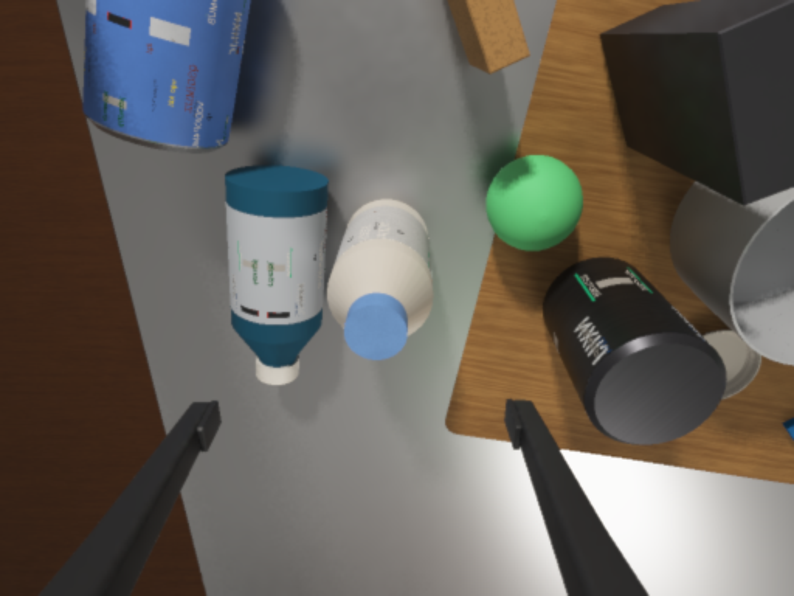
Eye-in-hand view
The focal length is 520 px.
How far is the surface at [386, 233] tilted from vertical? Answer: 0°
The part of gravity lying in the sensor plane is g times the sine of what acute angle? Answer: 27°
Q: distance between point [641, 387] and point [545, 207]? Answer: 10.9 cm
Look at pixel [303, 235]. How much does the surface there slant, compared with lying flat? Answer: 42°
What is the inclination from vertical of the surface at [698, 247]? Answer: 2°
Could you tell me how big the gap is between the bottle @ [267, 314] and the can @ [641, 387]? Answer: 15.3 cm
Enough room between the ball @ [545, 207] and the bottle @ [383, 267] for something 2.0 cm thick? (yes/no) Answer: Yes
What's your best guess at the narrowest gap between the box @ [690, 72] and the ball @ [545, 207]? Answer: 3.9 cm
